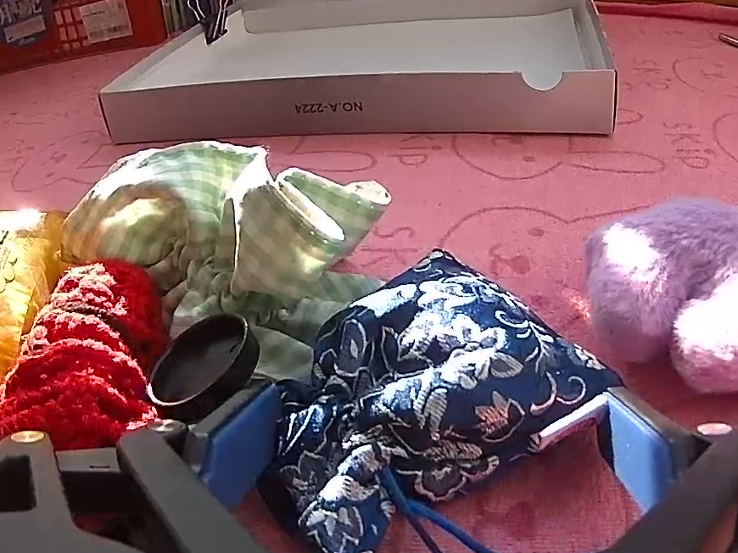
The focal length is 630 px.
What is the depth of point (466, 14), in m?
0.499
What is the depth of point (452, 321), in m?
0.158
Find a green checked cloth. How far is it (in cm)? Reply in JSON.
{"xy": [220, 222], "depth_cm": 18.8}
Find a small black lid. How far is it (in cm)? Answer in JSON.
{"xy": [207, 358], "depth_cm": 14.2}
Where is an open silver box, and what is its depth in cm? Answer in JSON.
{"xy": [364, 112], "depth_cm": 32.3}
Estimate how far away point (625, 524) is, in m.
0.143
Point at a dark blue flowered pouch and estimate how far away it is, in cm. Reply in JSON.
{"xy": [440, 358], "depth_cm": 15.1}
